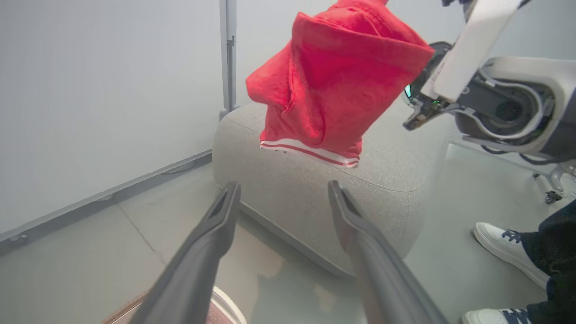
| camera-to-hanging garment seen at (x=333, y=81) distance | 16 cm |
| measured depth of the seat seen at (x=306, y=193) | 47 cm |
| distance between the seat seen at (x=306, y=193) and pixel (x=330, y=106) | 32 cm |
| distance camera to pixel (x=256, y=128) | 54 cm |
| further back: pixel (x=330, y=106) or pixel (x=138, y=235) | pixel (x=138, y=235) |
